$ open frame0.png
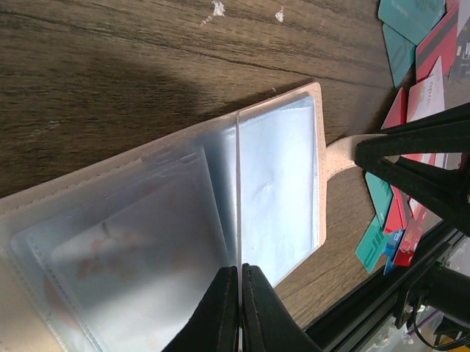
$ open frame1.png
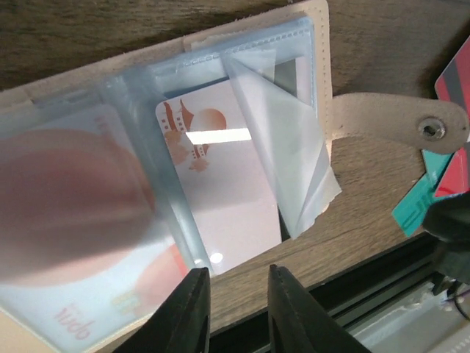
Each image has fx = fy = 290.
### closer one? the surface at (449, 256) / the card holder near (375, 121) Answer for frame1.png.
The surface at (449, 256).

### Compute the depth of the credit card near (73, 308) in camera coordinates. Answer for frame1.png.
10.4 centimeters.

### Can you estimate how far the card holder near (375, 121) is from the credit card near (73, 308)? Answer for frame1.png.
13.9 centimeters.

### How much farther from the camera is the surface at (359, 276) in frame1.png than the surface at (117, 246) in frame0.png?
16.6 centimeters.

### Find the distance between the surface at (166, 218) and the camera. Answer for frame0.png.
9.6 centimeters.

